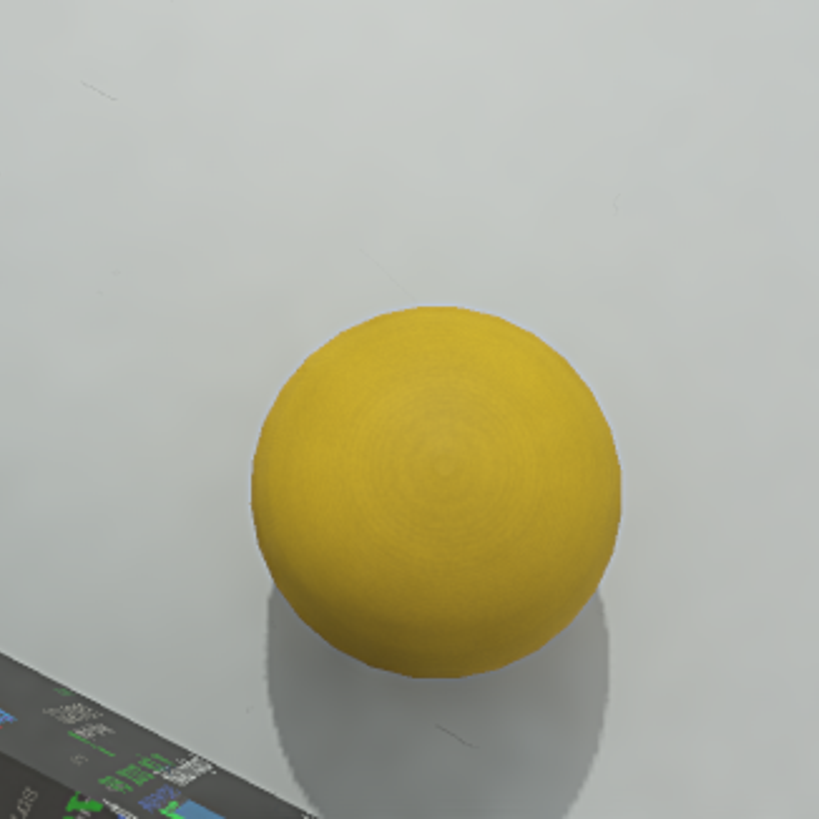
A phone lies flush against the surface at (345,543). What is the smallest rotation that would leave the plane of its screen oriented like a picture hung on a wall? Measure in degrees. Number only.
53
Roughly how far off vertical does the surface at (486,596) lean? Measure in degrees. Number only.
52
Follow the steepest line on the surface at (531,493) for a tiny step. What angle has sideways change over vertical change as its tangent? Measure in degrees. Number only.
66
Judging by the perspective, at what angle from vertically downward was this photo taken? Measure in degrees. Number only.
10
